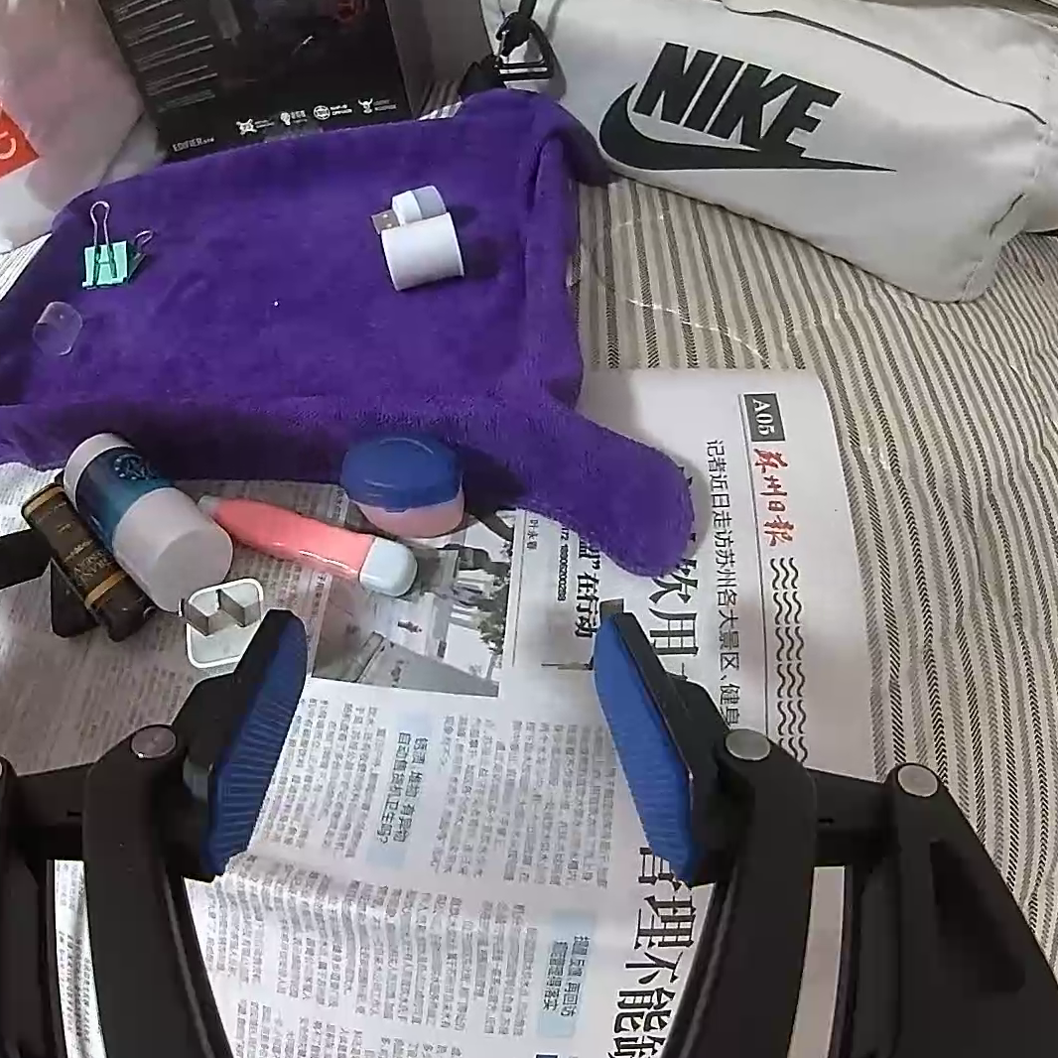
A gripper closing on the white roll needs an opening of about 1.2 in.
The z-distance from the camera to the dark tube near (85, 558) is 7.6 in.
Of the blue-lidded jar and the white roll, the camera is farther from the white roll.
Checking the teal bottle against the green binder clip, the one with less depth is the teal bottle.
Of the pink tube near (309, 542) and the purple towel, the one with the larger depth is the purple towel.
In camera coordinates, the white plug has a depth of 6.6 in.
